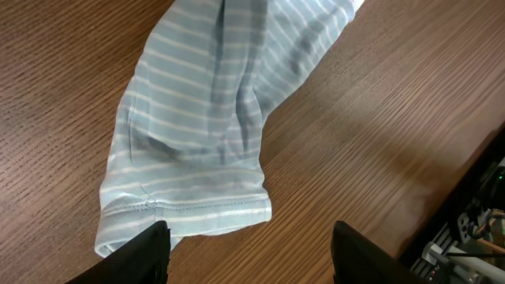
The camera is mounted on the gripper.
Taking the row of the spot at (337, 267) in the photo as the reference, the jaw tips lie above it.
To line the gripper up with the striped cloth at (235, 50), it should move 1.2 cm to the left and 5.0 cm up.
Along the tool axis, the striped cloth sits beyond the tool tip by 12.6 cm.
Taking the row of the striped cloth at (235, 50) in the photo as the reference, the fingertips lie below it.
